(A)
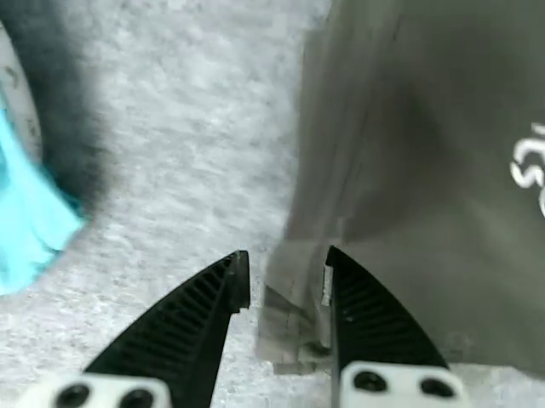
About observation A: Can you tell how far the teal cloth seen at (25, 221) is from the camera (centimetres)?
12.4cm
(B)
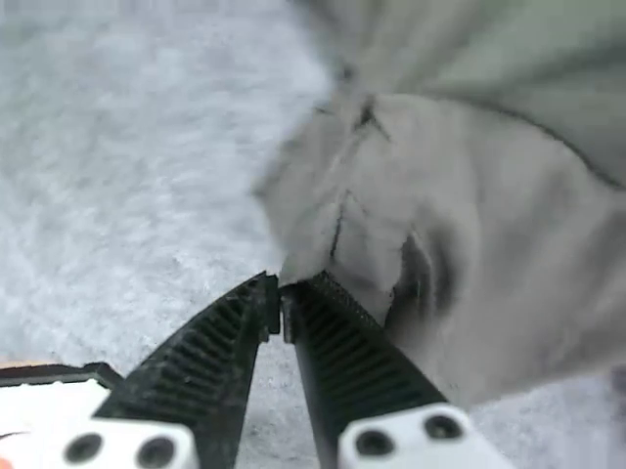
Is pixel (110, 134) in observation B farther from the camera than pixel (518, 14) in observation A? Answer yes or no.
yes
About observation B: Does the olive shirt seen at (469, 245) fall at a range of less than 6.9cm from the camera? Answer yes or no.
no
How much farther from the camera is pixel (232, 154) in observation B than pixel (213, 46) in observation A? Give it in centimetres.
2.5cm
